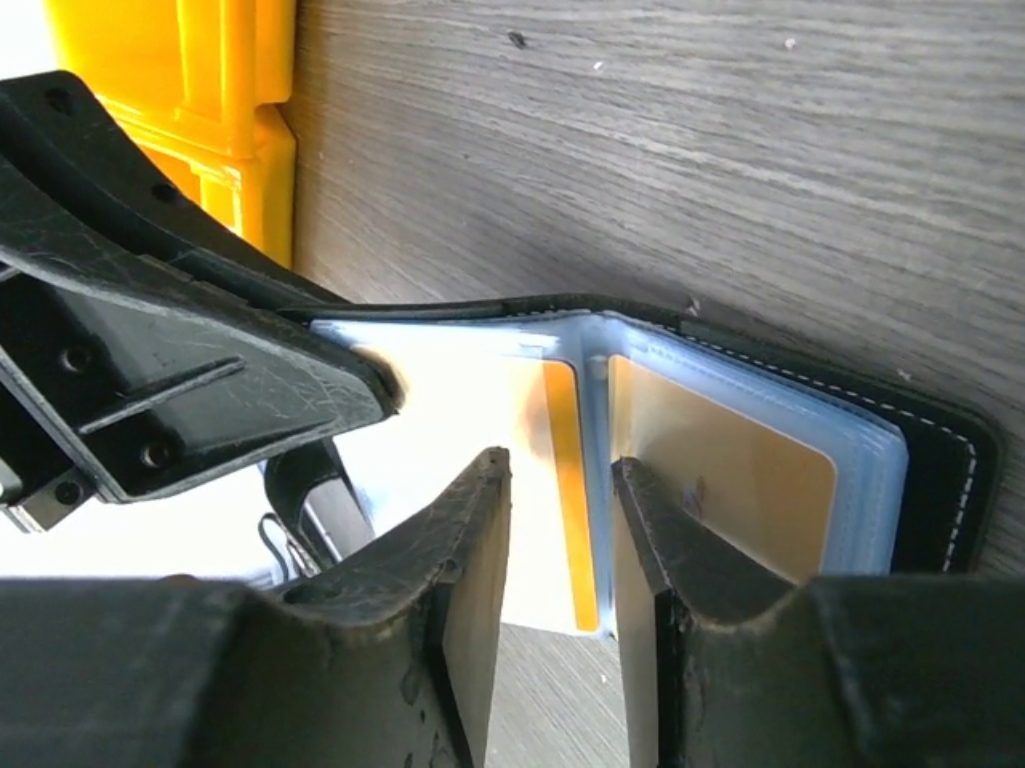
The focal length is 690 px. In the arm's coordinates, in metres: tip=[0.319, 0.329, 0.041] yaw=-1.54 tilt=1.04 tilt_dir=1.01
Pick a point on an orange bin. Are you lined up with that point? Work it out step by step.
Orange bin: pixel (184, 63)
Going straight down, the gripper lands at: (558, 464)
Gap right in the image ≈ -0.205 m
Gap up in the image ≈ 0.088 m
Image right, in the arm's axes = (cos(yaw), sin(yaw)) = (cos(-1.54), sin(-1.54)) = (0.031, -1.000)
Image up, in the arm's axes = (-sin(yaw), cos(yaw)) = (1.000, 0.031)
Move = gap right * image right + gap up * image up = -0.205 * (0.031, -1.000) + 0.088 * (1.000, 0.031) = (0.082, 0.208) m
Target = tip + move = (0.319, 0.329) + (0.082, 0.208) = (0.401, 0.537) m
Distance to move = sqrt(0.082^2 + 0.208^2) = 0.224 m
Lined up (within 0.02 m)? 0.224 >= 0.02, so no
